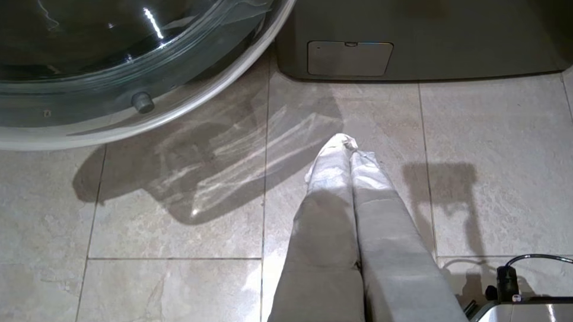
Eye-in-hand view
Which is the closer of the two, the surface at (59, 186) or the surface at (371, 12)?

the surface at (371, 12)

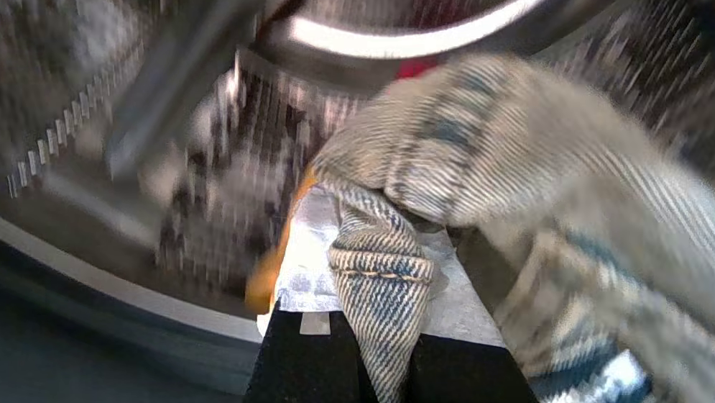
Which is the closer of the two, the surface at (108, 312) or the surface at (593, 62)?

the surface at (108, 312)

